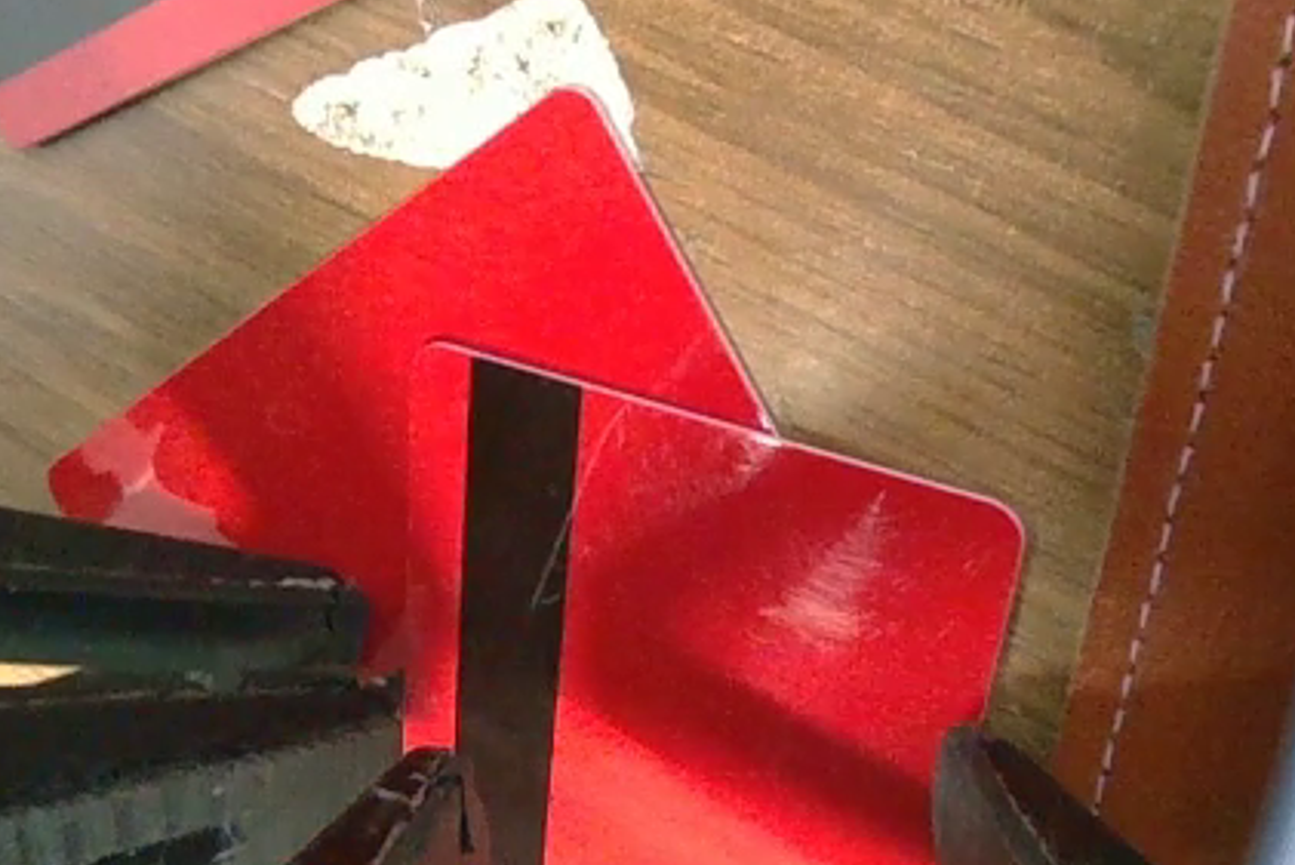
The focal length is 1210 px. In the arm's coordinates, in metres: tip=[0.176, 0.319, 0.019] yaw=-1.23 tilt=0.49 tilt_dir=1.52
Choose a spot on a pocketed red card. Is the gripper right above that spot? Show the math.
Pocketed red card: at (705, 638)
Spot straight below the gripper: (757, 756)
Error right in the image ≈ -0.005 m
Error up in the image ≈ 0.010 m
Image right, in the arm's axes = (cos(yaw), sin(yaw)) = (cos(-1.23), sin(-1.23)) = (0.334, -0.942)
Image up, in the arm's axes = (-sin(yaw), cos(yaw)) = (0.942, 0.334)
Move = error right × image right + error up × image up = -0.005 × (0.334, -0.942) + 0.010 × (0.942, 0.334) = (0.008, 0.008) m
New position = tip + move = (0.176, 0.319) + (0.008, 0.008) = (0.184, 0.327) m
Length of the move = √(0.008² + 0.008²) = 0.011 m
Lined up (within 0.02 m)? 0.011 < 0.02, so yes
